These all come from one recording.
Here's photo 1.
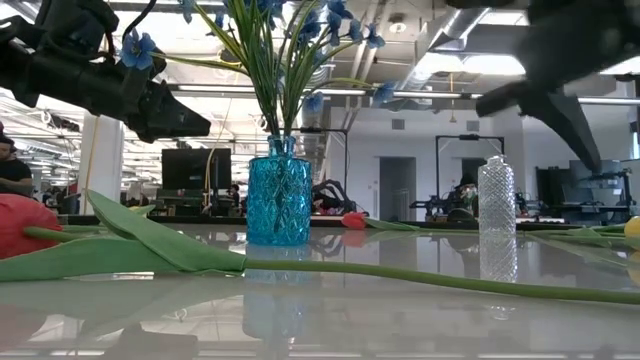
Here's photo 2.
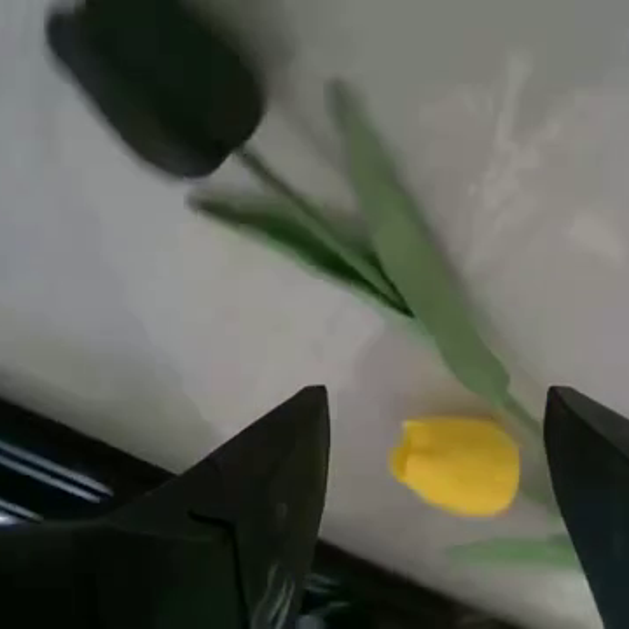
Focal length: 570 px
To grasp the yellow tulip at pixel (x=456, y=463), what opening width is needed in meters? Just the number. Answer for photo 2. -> 0.048
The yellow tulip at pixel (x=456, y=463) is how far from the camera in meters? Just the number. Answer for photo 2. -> 0.209
